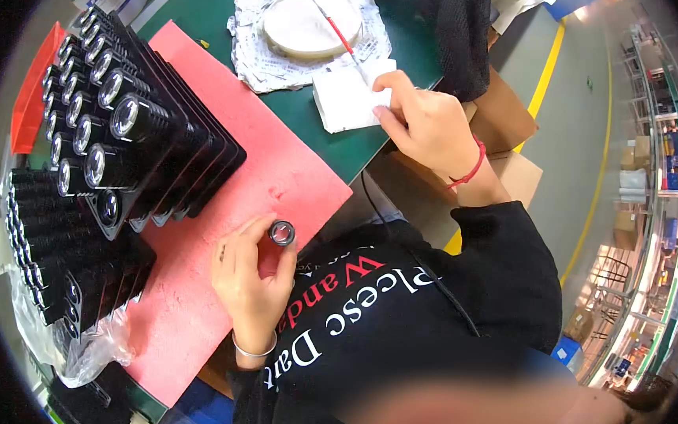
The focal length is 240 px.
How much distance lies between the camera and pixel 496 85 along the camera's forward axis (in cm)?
64.4

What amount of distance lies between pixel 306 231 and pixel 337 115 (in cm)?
12.8

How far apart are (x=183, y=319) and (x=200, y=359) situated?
69 mm

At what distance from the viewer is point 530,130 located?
687 mm

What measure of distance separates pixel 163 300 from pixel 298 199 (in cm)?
22.8

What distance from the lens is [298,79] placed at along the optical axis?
0.804 feet

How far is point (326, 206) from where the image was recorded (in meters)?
0.26

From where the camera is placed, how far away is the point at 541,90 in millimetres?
1118

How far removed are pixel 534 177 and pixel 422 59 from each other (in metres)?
0.81

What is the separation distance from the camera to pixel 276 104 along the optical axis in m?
0.25

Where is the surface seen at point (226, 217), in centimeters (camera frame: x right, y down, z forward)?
(-12.3, 0.7, 24.6)

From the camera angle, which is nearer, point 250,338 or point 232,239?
point 232,239

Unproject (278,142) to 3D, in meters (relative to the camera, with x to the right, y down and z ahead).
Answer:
(-0.064, -0.073, 0.243)

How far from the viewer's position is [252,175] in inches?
9.64

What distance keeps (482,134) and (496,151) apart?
99 mm

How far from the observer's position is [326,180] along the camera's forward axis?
253 mm

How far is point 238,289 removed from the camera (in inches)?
7.46

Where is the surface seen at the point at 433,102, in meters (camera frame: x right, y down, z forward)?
(0.088, -0.103, 0.199)

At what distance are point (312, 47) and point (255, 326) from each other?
309mm

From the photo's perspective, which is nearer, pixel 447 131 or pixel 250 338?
pixel 447 131

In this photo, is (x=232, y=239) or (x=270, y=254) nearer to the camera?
(x=232, y=239)
